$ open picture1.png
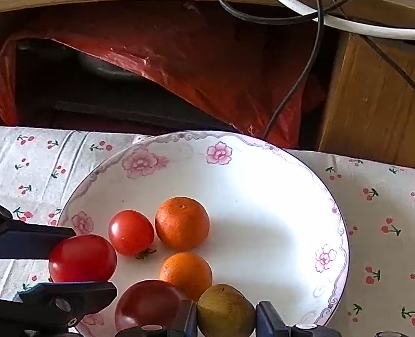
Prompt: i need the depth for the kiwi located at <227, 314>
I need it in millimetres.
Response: 140

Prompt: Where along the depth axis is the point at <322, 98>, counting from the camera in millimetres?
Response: 425

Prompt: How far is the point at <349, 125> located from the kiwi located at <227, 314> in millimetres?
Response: 218

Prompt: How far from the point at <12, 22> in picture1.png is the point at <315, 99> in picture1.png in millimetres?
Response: 377

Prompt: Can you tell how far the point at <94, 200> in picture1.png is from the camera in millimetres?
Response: 260

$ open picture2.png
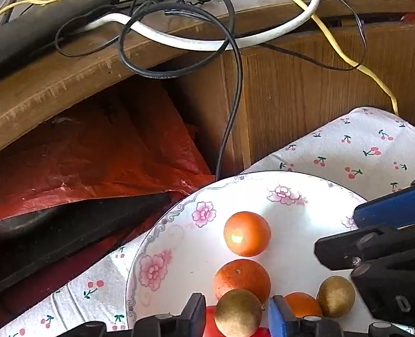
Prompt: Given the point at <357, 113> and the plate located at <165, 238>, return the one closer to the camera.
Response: plate located at <165, 238>

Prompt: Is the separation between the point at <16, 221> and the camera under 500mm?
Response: Yes

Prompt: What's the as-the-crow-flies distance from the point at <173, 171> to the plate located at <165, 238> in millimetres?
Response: 148

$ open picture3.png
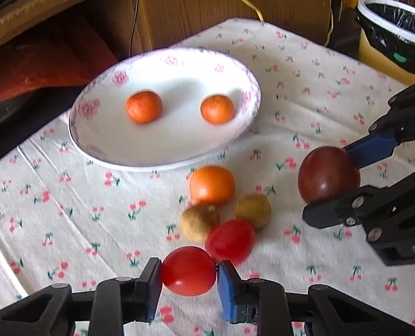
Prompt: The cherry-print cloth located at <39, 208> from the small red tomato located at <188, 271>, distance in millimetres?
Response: 167

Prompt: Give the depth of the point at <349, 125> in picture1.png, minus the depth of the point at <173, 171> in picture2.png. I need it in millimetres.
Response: -57

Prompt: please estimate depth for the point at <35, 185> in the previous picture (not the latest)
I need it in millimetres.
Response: 264

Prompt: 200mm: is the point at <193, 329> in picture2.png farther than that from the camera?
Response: No

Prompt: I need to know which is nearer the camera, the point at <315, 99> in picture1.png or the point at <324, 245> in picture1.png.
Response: point at <324, 245> in picture1.png

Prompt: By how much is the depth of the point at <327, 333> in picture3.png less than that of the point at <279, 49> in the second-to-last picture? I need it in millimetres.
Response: 160

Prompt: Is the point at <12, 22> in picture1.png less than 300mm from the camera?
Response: No

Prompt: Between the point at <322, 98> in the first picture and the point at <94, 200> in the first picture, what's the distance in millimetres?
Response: 284

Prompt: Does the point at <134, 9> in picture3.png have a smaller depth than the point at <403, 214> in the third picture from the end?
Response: No

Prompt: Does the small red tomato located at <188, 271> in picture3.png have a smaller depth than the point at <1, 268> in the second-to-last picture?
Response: Yes

